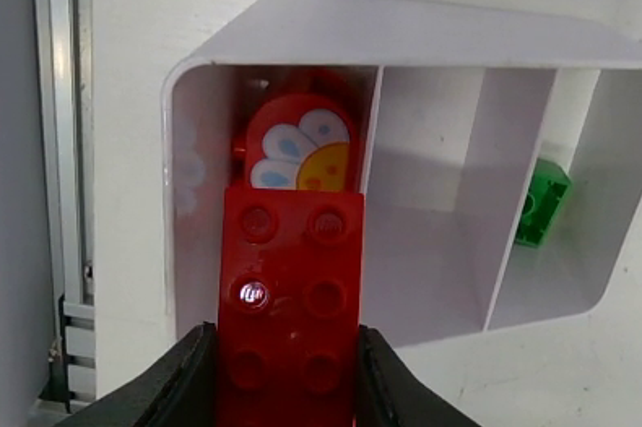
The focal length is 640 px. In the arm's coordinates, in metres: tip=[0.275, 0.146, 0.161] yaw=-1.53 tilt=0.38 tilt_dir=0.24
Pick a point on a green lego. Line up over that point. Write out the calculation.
Green lego: pixel (550, 184)
Spot straight below the gripper: (286, 337)
Gap right in the picture: about 0.095 m
Gap up in the picture: about -0.012 m (measured in the arm's xy plane; from this camera angle, the point appears above the landing spot)
Picture right, in the arm's axes = (cos(yaw), sin(yaw)) = (cos(-1.53), sin(-1.53)) = (0.041, -0.999)
Picture up, in the arm's axes = (-sin(yaw), cos(yaw)) = (0.999, 0.041)
Move = gap right * picture right + gap up * picture up = 0.095 * (0.041, -0.999) + (-0.012) * (0.999, 0.041) = (-0.008, -0.095) m
New position = tip + move = (0.275, 0.146) + (-0.008, -0.095) = (0.267, 0.051) m
Length of the move = sqrt((-0.008)^2 + (-0.095)^2) = 0.095 m
Already lined up (within 0.02 m)? 0.095 >= 0.02, so no
